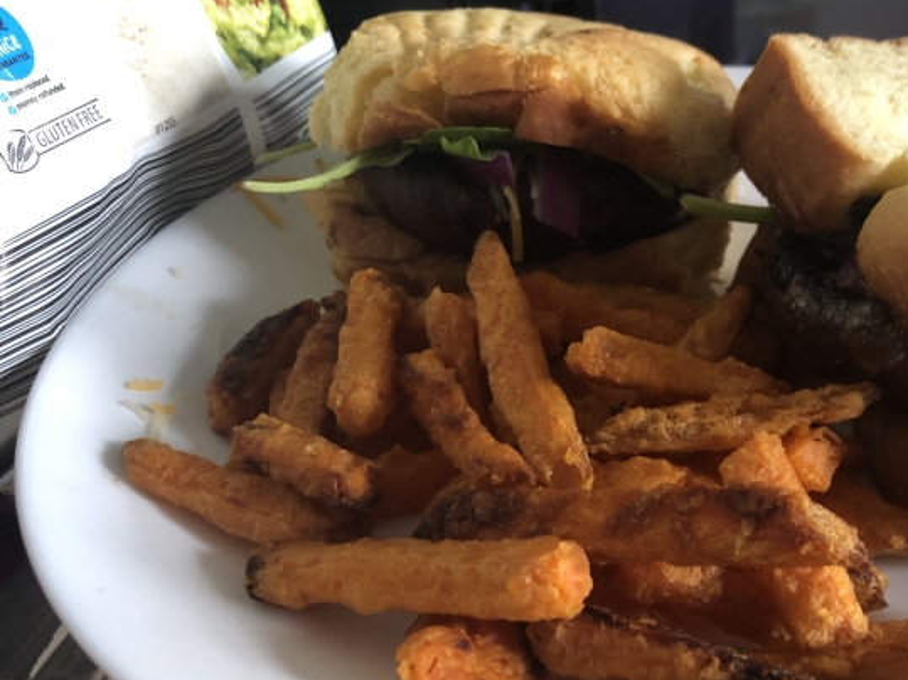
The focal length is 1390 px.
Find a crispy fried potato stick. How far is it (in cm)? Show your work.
Position in the image: (657, 522)
Endpoints: (428, 512), (856, 536)
Apparent size = √((856 − 428)² + (536 − 512)²) = 429 px
Physical size ≈ 7.6 cm
Depth = focal length × physical size ÷ apparent size = 1390 × 7.6 ÷ 429 = 24.6 cm
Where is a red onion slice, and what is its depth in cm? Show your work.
Position in the image: (558, 191)
Endpoints: (555, 147), (561, 231)
Apparent size = √((561 − 555)² + (231 − 147)²) = 84 px
Physical size ≈ 2.0 cm
Depth = focal length × physical size ÷ apparent size = 1390 × 2.0 ÷ 84 = 33.1 cm
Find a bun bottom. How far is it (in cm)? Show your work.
Position in the image: (450, 268)
Endpoints: (325, 238), (720, 265)
Apparent size = √((720 − 325)² + (265 − 238)²) = 396 px
Physical size ≈ 10.0 cm
Depth = focal length × physical size ÷ apparent size = 1390 × 10.0 ÷ 396 = 35.1 cm
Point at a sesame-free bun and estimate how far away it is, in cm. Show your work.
Position in the image: (534, 90)
Endpoints: (329, 69), (730, 110)
Apparent size = √((730 − 329)² + (110 − 69)²) = 403 px
Physical size ≈ 9.6 cm
Depth = focal length × physical size ÷ apparent size = 1390 × 9.6 ÷ 403 = 33.1 cm
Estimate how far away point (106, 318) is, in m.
0.325
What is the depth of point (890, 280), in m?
0.294
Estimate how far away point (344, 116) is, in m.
0.341
